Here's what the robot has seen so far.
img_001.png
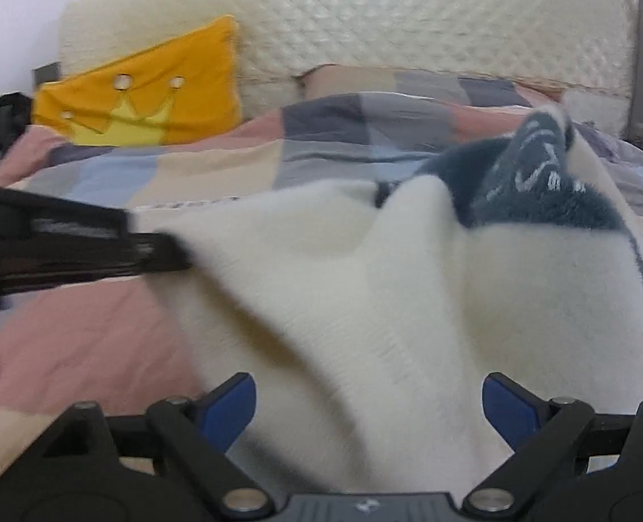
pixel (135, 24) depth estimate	0.989 m
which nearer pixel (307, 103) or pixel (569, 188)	pixel (569, 188)
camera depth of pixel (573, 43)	0.936 m
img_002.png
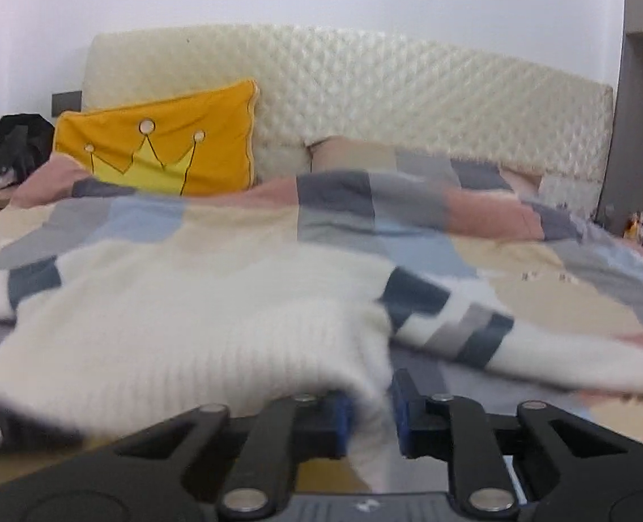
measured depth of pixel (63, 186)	0.888 m
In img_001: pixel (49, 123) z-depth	0.955 m
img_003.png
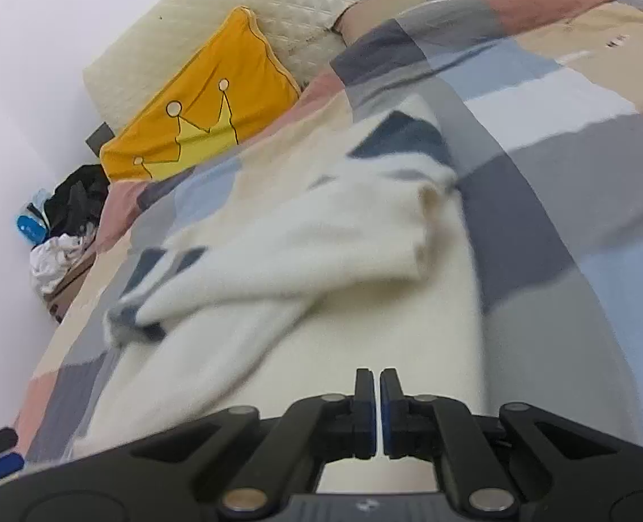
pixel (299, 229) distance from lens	0.316 m
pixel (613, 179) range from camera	0.270 m
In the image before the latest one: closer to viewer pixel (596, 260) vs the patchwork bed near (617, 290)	the patchwork bed near (617, 290)
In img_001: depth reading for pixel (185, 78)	0.939 m
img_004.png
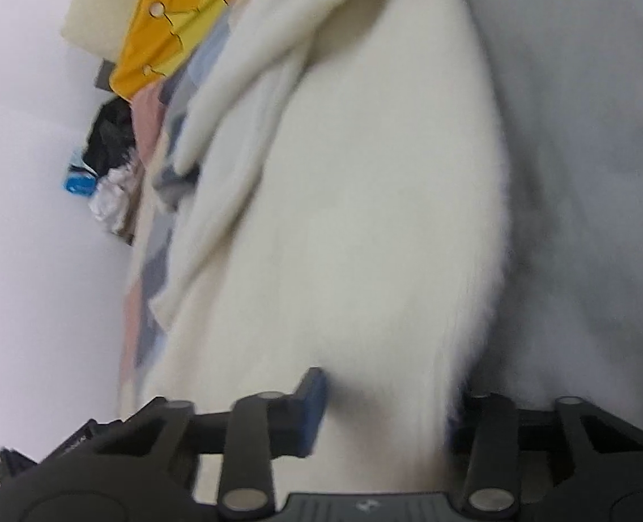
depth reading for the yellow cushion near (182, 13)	0.923 m
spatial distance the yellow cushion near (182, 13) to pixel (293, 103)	0.909 m
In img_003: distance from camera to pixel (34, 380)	0.677 m
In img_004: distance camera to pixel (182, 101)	0.850 m
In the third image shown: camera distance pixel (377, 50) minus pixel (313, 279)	0.446 m
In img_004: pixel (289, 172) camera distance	0.252 m
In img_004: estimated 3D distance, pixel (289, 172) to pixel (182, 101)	0.730 m
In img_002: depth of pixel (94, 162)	1.034 m
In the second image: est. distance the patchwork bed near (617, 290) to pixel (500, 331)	0.427 m
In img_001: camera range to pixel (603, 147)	0.760 m
